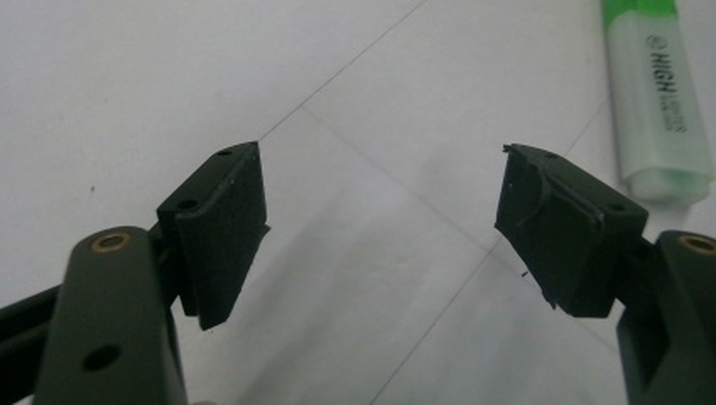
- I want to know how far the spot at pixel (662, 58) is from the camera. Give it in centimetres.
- 13.8 centimetres.
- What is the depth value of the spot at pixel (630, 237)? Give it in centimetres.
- 7.3 centimetres.
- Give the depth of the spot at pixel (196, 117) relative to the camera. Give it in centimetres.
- 15.0 centimetres.
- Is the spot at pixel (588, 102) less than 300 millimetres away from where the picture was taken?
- Yes.
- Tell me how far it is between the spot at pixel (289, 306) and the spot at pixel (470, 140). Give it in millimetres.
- 90 millimetres.
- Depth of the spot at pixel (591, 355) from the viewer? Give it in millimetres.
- 111 millimetres.
